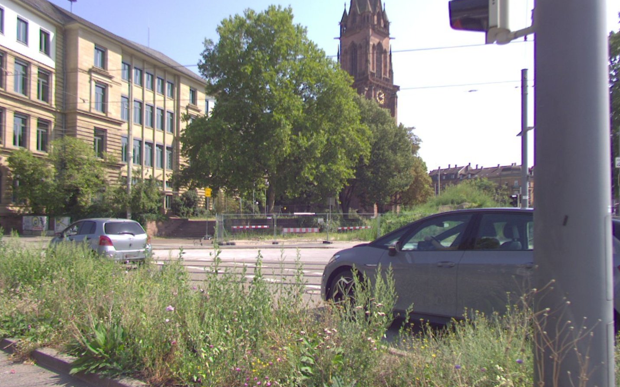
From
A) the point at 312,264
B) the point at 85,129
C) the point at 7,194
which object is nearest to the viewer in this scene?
the point at 312,264

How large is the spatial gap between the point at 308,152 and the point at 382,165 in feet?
39.0

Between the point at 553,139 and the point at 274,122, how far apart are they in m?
40.3

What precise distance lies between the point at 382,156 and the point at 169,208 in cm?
2741

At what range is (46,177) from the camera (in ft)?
119

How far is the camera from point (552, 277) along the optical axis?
405 centimetres

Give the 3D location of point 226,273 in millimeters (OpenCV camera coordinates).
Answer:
(-2374, 2226, 12281)

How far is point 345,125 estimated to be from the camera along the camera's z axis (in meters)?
42.7

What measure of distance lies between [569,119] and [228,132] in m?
36.9

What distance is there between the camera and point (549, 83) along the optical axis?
2.25 meters

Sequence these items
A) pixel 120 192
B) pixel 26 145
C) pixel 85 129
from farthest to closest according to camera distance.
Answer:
pixel 85 129, pixel 26 145, pixel 120 192

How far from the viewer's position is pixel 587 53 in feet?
6.80

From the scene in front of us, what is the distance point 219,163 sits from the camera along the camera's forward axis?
36.5 metres

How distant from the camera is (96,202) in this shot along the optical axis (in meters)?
34.7

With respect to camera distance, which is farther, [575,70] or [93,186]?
[93,186]

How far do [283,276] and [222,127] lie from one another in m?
27.5

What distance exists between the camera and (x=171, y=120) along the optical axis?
54.5 m

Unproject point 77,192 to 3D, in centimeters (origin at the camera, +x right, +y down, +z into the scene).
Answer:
(-1905, -6, 3531)

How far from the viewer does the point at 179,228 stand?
37558mm

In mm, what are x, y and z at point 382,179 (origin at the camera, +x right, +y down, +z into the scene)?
(7867, -1457, 47379)

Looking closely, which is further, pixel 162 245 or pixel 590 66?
pixel 162 245

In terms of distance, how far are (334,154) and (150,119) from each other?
2471 cm

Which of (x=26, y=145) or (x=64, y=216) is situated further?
(x=26, y=145)
